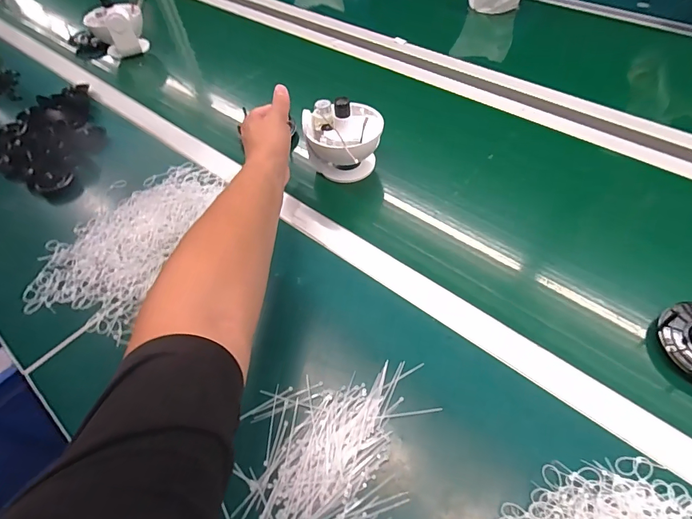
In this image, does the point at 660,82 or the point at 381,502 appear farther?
the point at 660,82

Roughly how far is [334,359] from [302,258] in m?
0.156

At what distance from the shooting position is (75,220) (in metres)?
0.645

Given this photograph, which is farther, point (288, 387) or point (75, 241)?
point (75, 241)

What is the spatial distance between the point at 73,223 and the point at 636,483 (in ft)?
2.584

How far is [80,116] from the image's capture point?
30.72 inches

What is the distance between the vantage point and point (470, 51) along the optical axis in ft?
3.432

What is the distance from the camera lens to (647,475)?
34.0 cm

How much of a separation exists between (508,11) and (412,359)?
96.1 centimetres

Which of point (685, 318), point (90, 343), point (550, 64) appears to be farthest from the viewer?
point (550, 64)

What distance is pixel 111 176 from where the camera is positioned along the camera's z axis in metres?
0.727

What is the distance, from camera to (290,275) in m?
0.533

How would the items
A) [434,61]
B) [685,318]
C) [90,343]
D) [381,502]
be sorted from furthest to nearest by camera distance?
1. [434,61]
2. [90,343]
3. [685,318]
4. [381,502]

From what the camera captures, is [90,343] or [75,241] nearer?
[90,343]

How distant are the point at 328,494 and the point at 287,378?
12.7 centimetres

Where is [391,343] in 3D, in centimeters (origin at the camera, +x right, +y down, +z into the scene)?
(5.4, 9.9, 45.5)

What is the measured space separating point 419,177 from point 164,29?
129.5 centimetres

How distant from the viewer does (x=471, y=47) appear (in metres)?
1.039

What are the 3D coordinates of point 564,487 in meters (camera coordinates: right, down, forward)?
(0.199, 0.208, 0.342)

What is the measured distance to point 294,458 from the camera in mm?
390

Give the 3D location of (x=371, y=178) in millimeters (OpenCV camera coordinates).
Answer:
(43, -132, 639)

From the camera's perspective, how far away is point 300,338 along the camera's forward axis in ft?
1.580

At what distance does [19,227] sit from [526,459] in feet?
2.494
